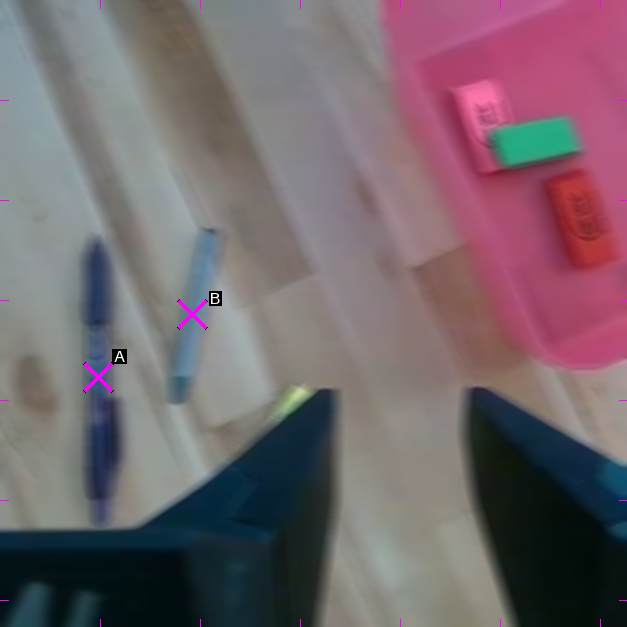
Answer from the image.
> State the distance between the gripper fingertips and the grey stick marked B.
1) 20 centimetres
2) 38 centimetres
1)
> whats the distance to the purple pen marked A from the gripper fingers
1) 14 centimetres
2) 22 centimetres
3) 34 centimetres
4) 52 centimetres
2)
